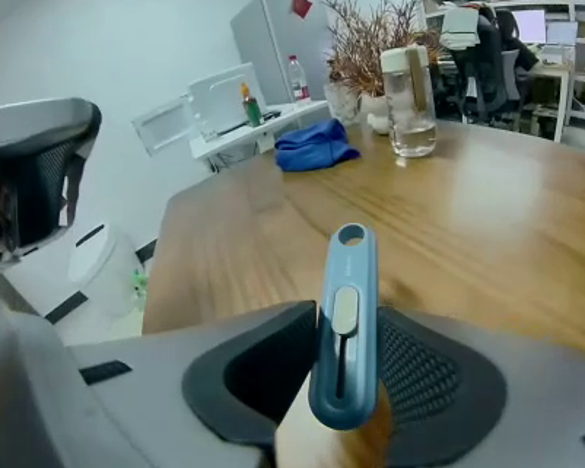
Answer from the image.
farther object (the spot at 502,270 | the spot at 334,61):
the spot at 334,61
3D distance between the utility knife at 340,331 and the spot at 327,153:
323 millimetres
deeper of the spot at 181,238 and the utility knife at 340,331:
the spot at 181,238
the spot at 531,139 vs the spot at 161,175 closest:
the spot at 531,139
